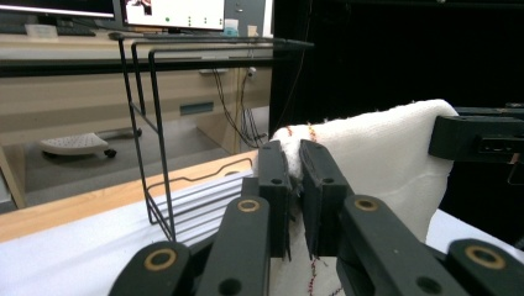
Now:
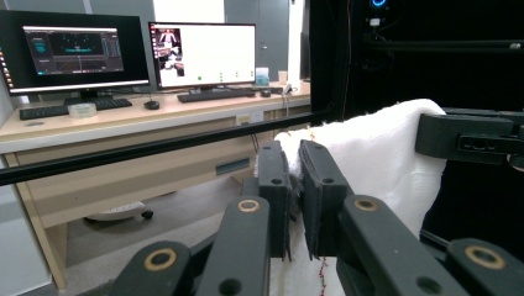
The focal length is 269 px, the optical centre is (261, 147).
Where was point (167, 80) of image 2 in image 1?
[133, 17]
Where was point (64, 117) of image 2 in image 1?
[21, 36]
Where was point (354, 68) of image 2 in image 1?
[314, 19]
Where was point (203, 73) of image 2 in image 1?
[171, 14]
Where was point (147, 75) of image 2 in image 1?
[112, 9]
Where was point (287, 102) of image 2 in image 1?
[252, 52]
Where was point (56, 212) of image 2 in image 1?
[14, 132]
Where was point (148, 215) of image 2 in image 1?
[112, 153]
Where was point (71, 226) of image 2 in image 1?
[29, 159]
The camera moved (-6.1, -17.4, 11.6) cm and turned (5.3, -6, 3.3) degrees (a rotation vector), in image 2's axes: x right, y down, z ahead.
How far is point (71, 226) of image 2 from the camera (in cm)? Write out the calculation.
Match in image 1: (29, 159)
Lens distortion: small
Without the rotation = (29, 159) rotated by (-5.3, 6, -3.3) degrees = (74, 194)
Disparity in y = 194 - 226 = -32 px
Pixels from centre = 194 - 147 = 47 px
Depth = (focal length * move down - pixels from centre * move ahead) / disparity = (269 * (-17.4) - 47 * 11.6) / (-32) = (-4680.6 - 545.2) / (-32) = -5225.8 / (-32) = 163.3 cm
